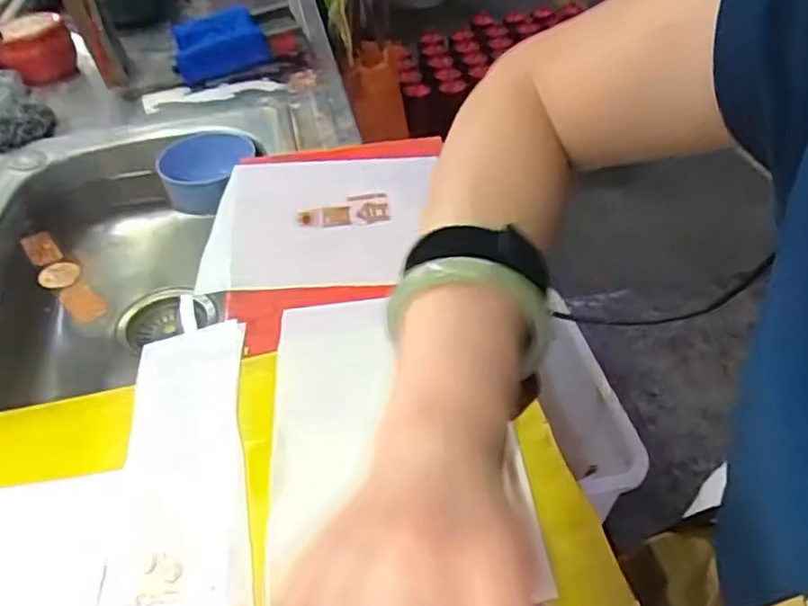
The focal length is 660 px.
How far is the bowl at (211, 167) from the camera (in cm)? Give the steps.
Edges: (158, 155), (260, 155)
True size ≈ 11.8 cm
Size in the image = 260 - 158 = 102 px
Depth = focal length * true size / size in the image = 660 * 11.8 / 102 = 76.4 cm
